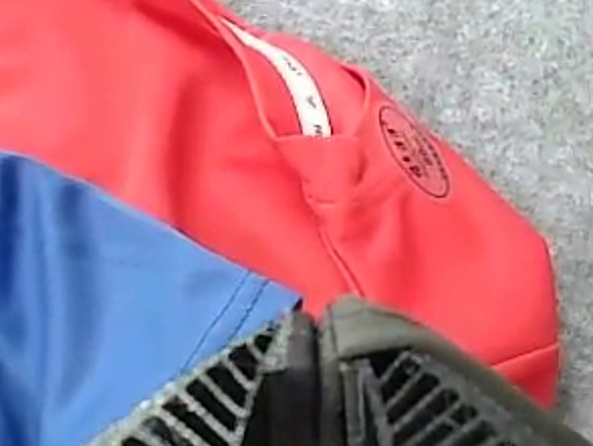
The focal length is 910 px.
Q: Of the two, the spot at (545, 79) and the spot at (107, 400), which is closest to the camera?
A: It looks like the spot at (107, 400) is nearer.
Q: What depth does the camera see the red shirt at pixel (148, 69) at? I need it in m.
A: 0.293 m.
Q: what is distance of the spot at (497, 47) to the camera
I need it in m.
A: The depth is 0.300 m.
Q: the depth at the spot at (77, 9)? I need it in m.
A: That's 0.303 m.
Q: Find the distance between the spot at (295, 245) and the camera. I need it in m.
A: That's 0.265 m.
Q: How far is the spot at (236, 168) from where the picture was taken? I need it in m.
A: 0.280 m from the camera.
